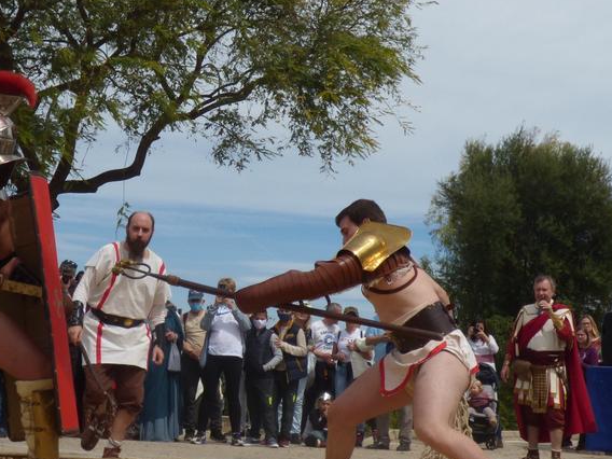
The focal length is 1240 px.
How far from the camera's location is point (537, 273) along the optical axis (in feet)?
121

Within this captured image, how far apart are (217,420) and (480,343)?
3927 mm

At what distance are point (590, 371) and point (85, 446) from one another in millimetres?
9838

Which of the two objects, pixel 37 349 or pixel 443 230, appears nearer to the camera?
pixel 37 349

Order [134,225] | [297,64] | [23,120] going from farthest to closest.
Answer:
1. [297,64]
2. [23,120]
3. [134,225]

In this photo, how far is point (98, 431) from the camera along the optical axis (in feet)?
27.7

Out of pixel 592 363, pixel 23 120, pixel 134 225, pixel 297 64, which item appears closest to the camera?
pixel 134 225

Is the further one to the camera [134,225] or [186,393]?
[186,393]

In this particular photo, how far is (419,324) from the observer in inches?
258

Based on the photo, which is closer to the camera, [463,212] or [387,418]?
[387,418]

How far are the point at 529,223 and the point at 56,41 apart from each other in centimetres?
1853

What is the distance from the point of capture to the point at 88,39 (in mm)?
23068

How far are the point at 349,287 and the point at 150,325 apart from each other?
137 inches

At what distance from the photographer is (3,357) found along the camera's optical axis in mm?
6178

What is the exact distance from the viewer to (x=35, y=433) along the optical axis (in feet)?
20.4

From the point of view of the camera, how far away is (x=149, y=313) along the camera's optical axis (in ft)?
31.0

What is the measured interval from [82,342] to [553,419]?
4427 mm

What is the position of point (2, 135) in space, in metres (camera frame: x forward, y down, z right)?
(6.18, -0.48, -1.53)

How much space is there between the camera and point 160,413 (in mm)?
13086

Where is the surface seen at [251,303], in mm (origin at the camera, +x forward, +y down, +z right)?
(6144, 364, -269)

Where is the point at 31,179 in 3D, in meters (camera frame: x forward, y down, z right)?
(6.25, -0.26, -1.40)

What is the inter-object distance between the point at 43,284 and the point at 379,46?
19.6 metres

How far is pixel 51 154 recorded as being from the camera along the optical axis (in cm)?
2151
